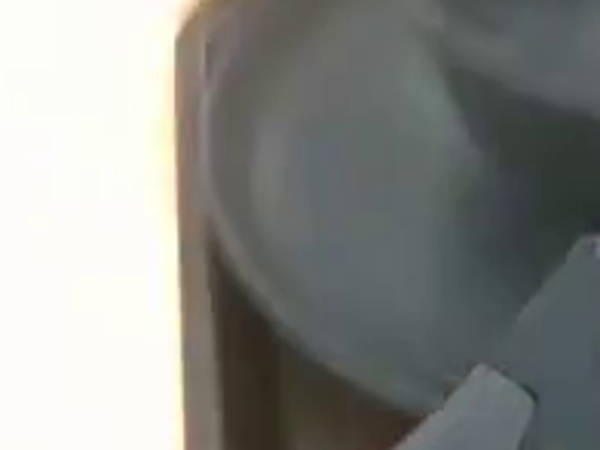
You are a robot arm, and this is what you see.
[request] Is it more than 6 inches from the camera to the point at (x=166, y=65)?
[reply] Yes
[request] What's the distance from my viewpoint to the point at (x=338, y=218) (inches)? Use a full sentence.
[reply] In this image, the depth of the point at (x=338, y=218) is roughly 12.0 inches.
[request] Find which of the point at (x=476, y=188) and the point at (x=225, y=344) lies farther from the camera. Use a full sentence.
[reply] Of the point at (x=476, y=188) and the point at (x=225, y=344), the one with the larger depth is the point at (x=476, y=188).
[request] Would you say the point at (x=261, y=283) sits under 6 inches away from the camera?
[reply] No
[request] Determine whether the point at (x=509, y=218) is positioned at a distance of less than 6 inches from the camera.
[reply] No
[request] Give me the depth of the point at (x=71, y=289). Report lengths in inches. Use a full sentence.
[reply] The distance from the camera to the point at (x=71, y=289) is 12.6 inches.
